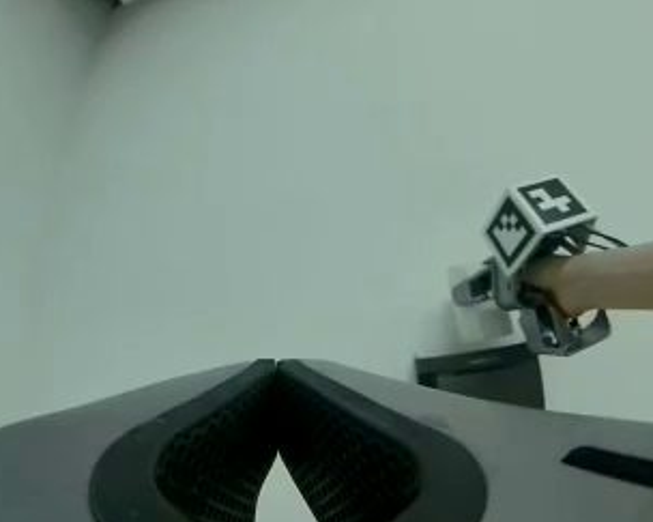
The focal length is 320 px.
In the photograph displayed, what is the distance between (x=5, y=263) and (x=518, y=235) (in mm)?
1081

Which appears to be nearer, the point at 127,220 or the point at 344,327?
the point at 344,327

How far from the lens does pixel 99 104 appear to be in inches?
33.01

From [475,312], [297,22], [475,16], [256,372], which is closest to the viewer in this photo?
[256,372]

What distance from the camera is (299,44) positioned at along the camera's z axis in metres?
0.71

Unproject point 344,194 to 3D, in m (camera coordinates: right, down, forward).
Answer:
(0.036, -0.125, 0.610)

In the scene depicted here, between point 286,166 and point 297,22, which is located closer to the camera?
point 286,166

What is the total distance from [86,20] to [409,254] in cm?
150.3

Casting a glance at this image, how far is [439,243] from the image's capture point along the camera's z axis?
0.56 metres

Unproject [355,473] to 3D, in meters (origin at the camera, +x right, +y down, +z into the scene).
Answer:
(0.009, 0.056, 0.082)

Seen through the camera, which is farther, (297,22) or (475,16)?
(297,22)

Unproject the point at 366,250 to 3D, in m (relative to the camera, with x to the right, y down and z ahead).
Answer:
(0.070, -0.018, 0.581)

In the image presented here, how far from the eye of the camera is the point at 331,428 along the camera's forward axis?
0.09 m

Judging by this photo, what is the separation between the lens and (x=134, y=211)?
2.306 ft

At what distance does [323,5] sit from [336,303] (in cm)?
79.1

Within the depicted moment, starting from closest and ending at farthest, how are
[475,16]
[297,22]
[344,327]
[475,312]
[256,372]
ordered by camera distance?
[256,372], [475,312], [344,327], [475,16], [297,22]

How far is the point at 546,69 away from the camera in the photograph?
1.885 feet

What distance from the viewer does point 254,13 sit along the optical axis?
2.554ft

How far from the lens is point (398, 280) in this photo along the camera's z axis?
559 millimetres

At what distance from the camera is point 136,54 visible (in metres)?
0.86

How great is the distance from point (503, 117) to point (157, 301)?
31.58 inches

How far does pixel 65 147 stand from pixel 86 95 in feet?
0.75

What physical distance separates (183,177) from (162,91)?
341 mm
